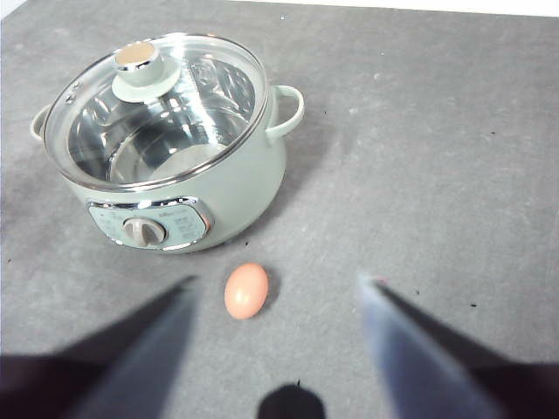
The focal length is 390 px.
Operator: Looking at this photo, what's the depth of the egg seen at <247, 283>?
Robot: about 39.2 cm
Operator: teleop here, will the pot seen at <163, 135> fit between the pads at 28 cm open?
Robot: yep
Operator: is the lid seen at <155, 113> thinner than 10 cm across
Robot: nope
